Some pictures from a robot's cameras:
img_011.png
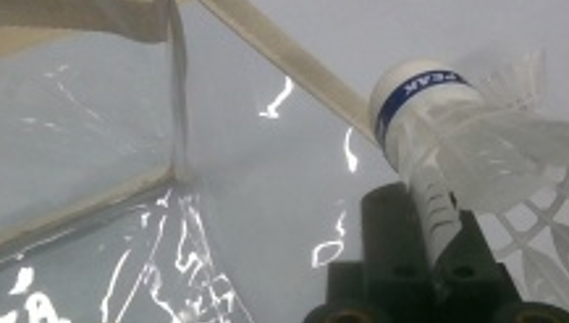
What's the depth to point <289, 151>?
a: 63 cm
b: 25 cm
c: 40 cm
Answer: c
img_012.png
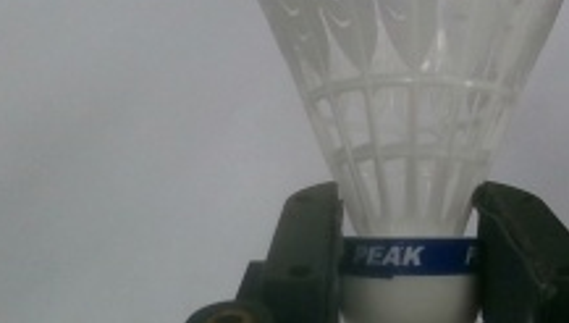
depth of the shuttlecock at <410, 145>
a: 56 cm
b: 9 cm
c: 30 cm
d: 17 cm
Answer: b
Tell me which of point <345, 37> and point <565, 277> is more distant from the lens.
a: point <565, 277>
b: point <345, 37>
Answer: b
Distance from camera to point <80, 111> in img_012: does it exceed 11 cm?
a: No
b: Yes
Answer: b
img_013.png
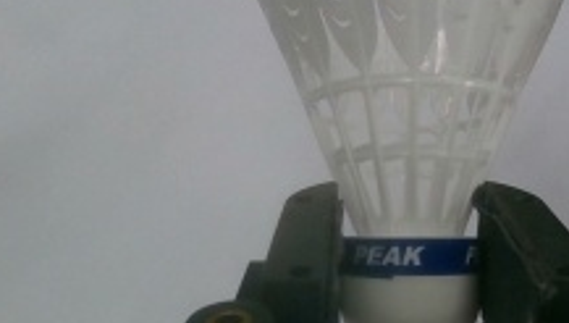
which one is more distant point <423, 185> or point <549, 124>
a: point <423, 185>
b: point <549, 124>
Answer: b
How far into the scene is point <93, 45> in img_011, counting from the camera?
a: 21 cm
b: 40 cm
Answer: b
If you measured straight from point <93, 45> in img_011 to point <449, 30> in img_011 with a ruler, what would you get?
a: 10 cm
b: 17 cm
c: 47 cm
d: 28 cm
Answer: d
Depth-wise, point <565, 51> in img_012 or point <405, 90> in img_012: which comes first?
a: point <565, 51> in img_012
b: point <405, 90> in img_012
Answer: b
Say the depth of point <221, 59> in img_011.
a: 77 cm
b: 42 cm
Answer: b
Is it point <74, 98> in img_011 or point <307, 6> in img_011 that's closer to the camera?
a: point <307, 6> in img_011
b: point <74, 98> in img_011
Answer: b
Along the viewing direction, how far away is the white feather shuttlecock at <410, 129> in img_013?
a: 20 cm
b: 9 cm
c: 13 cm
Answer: b
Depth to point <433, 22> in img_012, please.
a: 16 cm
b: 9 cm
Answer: b
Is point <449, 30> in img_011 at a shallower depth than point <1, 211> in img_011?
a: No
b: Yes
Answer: a
